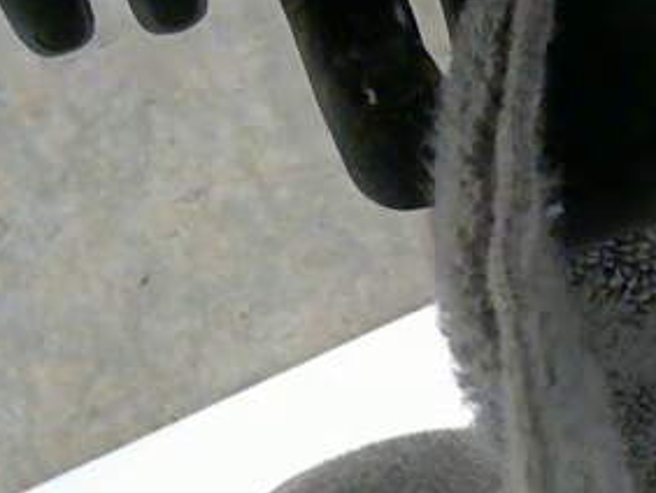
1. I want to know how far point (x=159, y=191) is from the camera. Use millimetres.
around 644 mm
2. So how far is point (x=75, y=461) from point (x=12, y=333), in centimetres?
around 9.7 cm
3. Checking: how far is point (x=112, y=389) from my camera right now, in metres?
around 0.645 m
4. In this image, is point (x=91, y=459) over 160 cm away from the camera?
no
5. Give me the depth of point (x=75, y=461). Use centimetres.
around 64.0 cm
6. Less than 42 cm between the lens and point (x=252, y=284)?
no
